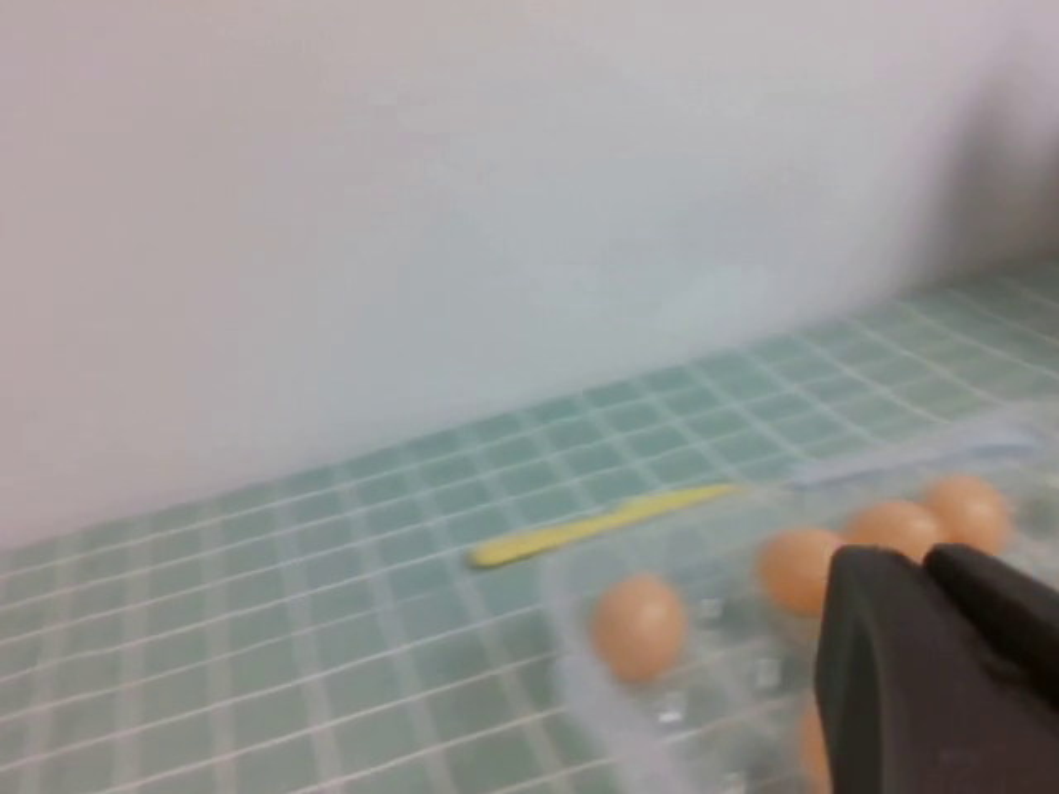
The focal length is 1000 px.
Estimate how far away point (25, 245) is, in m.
0.621
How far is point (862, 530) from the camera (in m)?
0.503
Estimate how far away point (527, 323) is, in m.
0.748
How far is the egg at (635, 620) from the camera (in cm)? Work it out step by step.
Real size: about 4.6 cm
Edge pixels: (612, 586), (667, 669)
Size in pixels = sqrt((667 - 612)^2 + (669 - 586)^2) = 100 px
Distance from the camera = focal length * real size / size in pixels = 1000 * 4.6 / 100 = 46.0 cm
